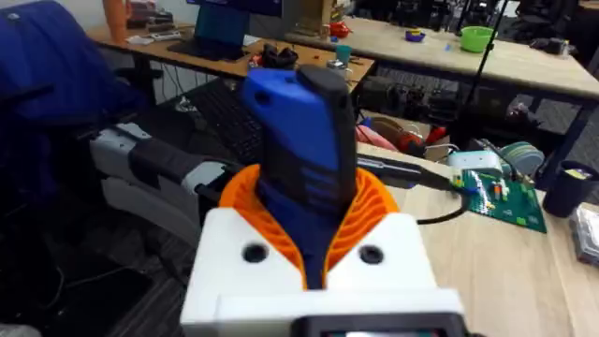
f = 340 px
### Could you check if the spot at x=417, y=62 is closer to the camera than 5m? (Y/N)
Y

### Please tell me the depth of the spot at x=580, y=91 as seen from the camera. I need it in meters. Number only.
1.96

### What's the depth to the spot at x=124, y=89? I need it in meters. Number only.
1.88

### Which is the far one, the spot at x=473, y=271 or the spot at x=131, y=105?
spot at x=131, y=105

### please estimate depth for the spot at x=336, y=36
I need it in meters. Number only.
2.46

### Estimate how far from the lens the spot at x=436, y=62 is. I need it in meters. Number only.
2.17

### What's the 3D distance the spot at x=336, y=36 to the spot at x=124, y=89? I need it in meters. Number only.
1.44

